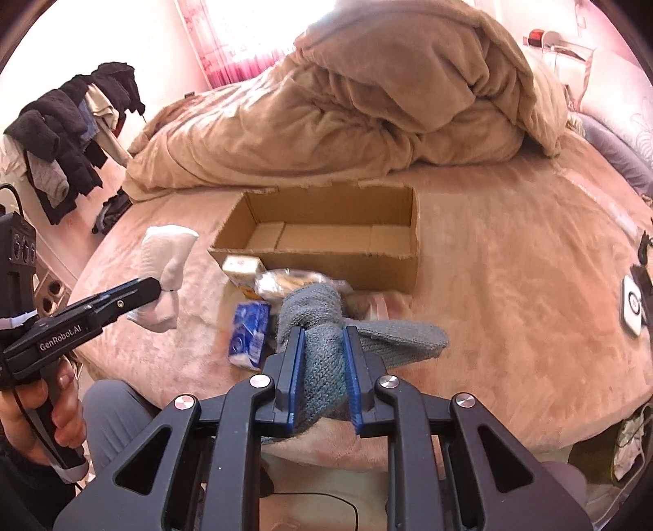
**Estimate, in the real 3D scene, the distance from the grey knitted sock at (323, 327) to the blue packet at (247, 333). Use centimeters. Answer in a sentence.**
The vector from the grey knitted sock at (323, 327) to the blue packet at (247, 333) has a length of 15.2 cm.

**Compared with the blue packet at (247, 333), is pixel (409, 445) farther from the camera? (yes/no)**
No

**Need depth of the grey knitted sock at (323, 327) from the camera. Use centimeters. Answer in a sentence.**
Along the camera's viewing axis, the grey knitted sock at (323, 327) is 12.8 cm out.

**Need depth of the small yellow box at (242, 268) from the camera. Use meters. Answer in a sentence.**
The small yellow box at (242, 268) appears at a camera distance of 0.270 m.

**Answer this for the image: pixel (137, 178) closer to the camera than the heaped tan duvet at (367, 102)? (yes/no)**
No

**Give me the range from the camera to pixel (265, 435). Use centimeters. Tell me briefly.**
Pixel (265, 435) is at a depth of 6.3 cm.

